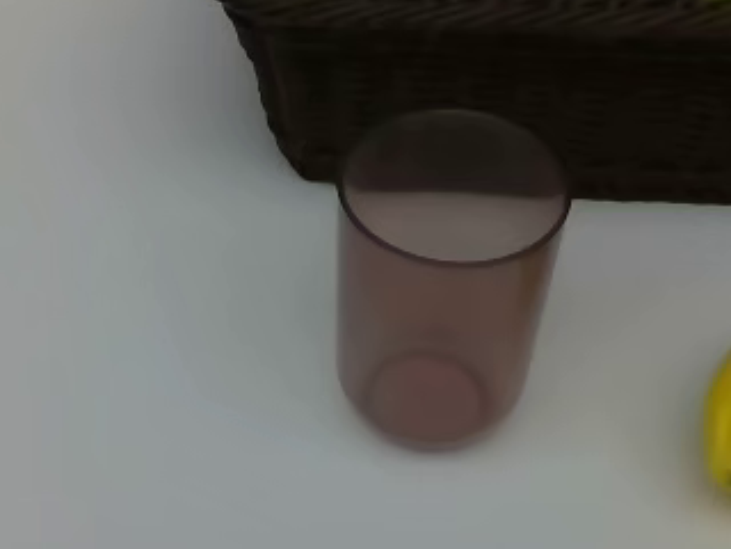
**How wide does the cup measure?**
My estimate is 6.2 cm.

**length the cup please**
I'd put the cup at 10.8 cm.

**depth from camera for the cup**
It's roughly 39.8 cm from the lens.

